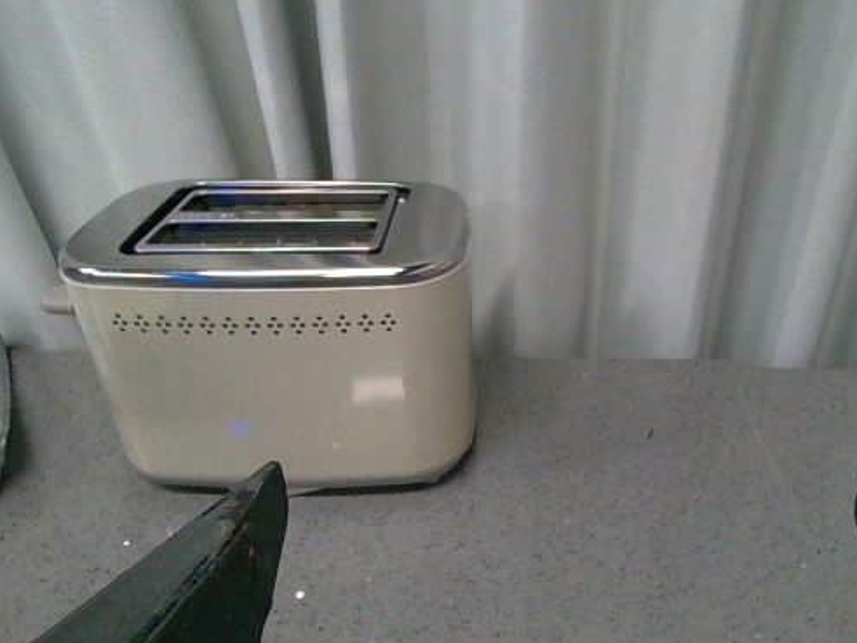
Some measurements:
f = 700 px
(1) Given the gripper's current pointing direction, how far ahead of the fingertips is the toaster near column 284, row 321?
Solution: 10.9 in.
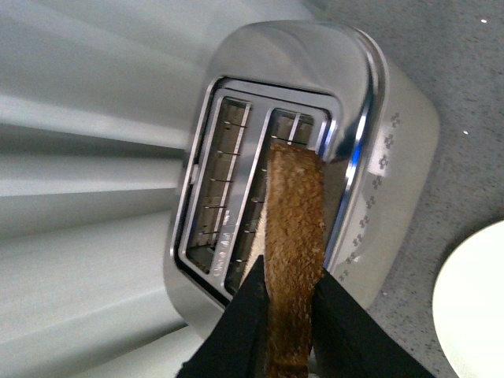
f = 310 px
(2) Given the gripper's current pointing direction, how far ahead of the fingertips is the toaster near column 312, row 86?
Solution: 4.8 in.
